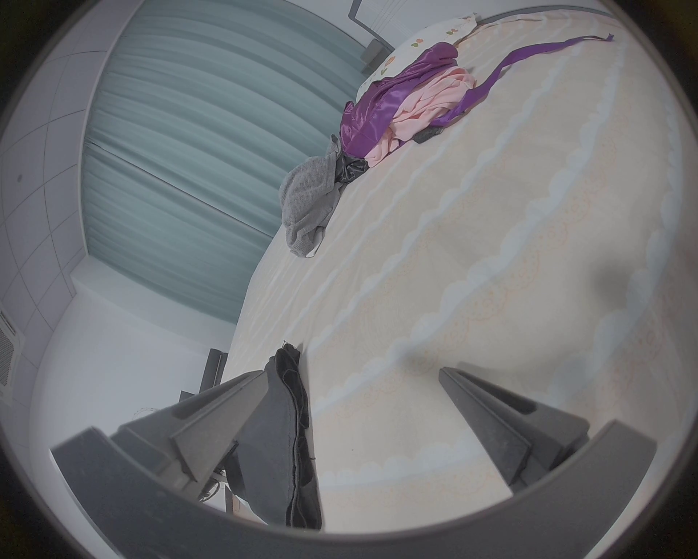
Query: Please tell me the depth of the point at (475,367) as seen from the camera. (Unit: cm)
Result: 8.6 cm.
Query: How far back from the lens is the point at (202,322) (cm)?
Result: 212.6 cm.
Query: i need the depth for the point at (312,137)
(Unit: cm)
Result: 116.8 cm.
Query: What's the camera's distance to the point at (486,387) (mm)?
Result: 59 mm.
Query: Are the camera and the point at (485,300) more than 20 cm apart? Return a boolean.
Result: False
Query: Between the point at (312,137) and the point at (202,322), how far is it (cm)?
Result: 254.3 cm.
